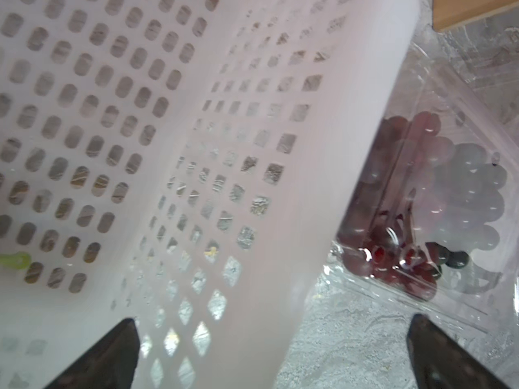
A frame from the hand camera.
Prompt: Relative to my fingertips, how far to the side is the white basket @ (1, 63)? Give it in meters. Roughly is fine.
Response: left 0.12 m

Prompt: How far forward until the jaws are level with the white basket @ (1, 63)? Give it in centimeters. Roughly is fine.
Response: 7 cm

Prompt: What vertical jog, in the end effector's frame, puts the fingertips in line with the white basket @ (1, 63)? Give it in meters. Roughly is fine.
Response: up 0.07 m

